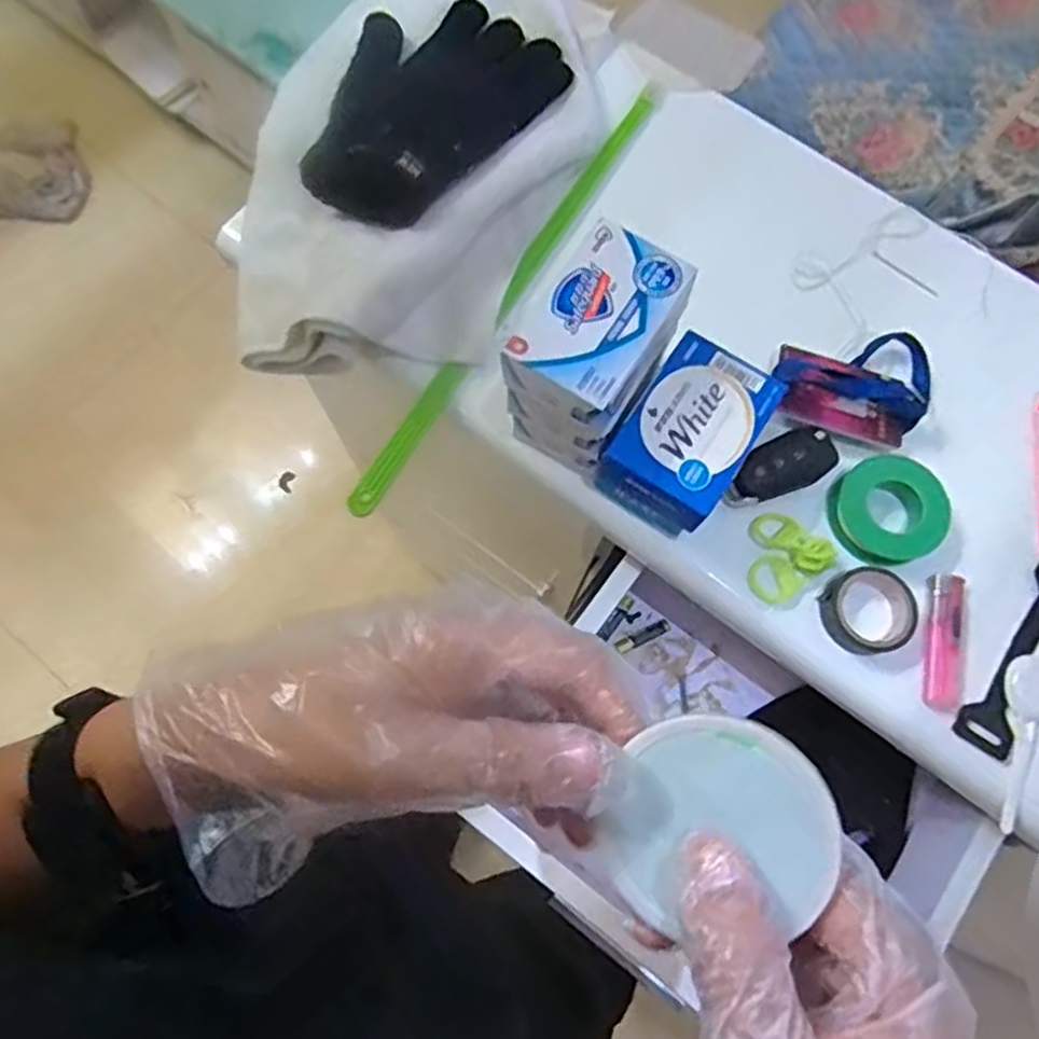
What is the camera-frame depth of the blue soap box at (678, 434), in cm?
43.9
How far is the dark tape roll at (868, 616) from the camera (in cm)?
44.7
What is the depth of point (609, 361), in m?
0.39
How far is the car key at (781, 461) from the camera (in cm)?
46.7
